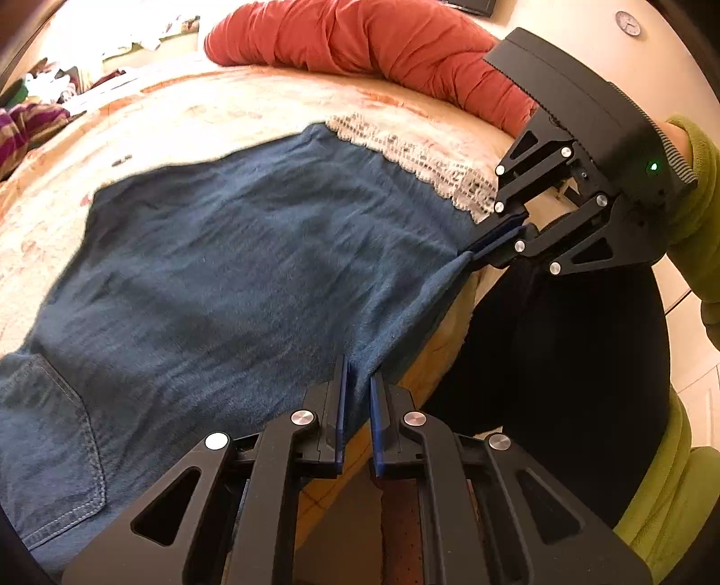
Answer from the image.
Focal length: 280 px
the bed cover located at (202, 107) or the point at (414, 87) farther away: The point at (414, 87)
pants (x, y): (234, 269)
